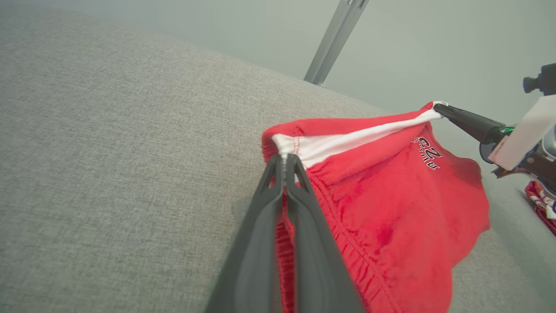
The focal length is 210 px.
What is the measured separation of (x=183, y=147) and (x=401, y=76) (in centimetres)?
72.7

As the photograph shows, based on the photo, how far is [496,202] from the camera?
0.926ft

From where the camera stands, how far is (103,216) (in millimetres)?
113

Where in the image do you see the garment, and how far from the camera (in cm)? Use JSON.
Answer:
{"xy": [391, 209], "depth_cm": 18.4}

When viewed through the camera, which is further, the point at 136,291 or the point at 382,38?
the point at 382,38

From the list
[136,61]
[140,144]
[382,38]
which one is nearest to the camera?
[140,144]

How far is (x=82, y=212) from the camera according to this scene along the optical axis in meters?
0.111

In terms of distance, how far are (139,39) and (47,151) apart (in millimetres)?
194

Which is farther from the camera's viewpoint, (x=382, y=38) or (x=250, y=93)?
(x=382, y=38)

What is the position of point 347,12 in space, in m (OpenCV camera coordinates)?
(0.175, -0.354, 0.553)

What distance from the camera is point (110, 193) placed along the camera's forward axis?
0.401 feet

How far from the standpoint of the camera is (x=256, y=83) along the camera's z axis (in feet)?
0.911

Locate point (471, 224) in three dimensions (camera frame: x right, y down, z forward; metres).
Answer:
(0.199, 0.082, 0.214)

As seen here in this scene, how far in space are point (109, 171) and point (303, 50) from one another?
1.915 feet

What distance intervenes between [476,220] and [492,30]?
2.222 ft

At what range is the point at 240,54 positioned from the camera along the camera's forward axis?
23.69 inches

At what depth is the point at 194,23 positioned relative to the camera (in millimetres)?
538

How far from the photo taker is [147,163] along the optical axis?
0.143 meters
